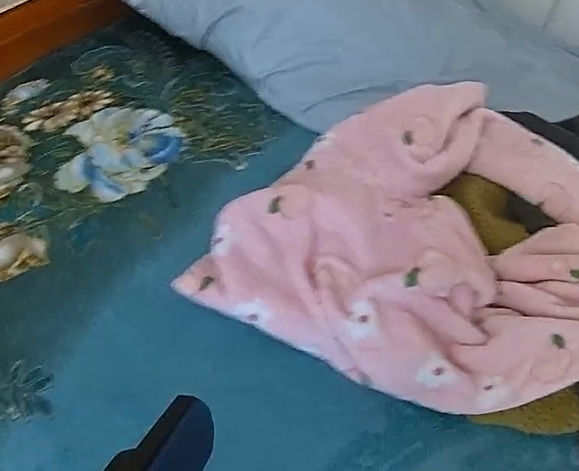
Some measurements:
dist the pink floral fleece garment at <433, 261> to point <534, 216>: 156 millimeters.
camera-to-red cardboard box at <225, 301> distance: Not found.
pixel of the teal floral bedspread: <143, 353>
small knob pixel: Not found.
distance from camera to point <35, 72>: 744 millimeters.
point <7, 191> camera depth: 543 millimeters.
